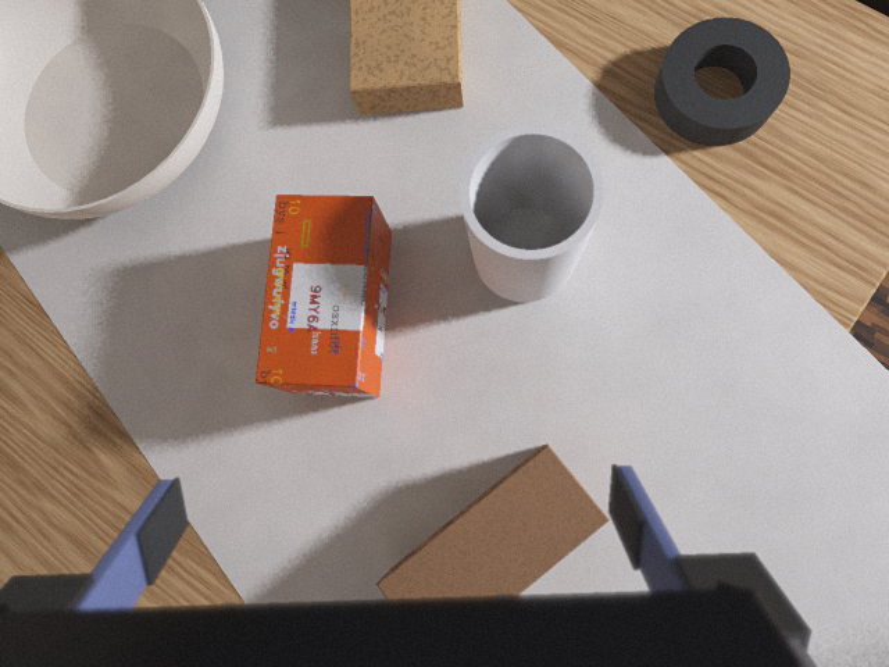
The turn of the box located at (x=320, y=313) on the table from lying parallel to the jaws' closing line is 85°.
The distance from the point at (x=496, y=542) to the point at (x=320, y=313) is 131 mm.
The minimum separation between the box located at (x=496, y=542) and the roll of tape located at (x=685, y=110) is 185 mm.
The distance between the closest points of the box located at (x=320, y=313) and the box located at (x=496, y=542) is 72 mm.
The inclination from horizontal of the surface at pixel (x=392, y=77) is 0°.
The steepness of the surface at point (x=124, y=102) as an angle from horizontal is 0°.
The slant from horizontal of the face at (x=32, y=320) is 0°.
